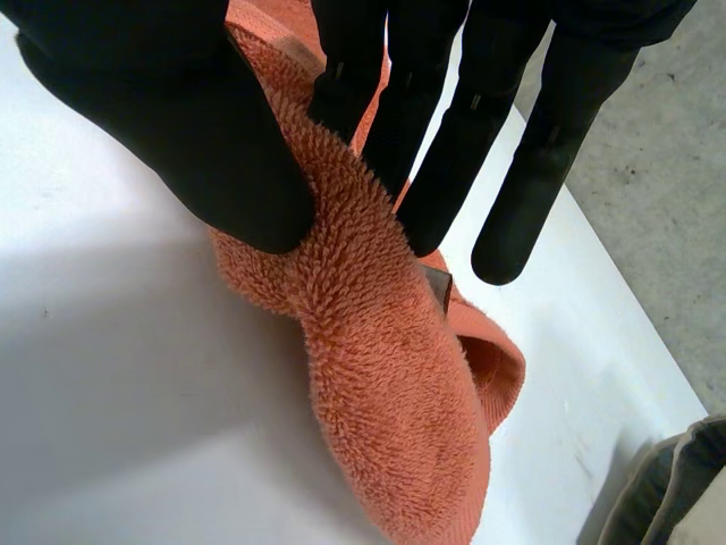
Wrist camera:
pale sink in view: False.
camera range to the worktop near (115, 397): 5.3 inches.
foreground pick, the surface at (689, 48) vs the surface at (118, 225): The surface at (118, 225).
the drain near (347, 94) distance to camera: Not found.
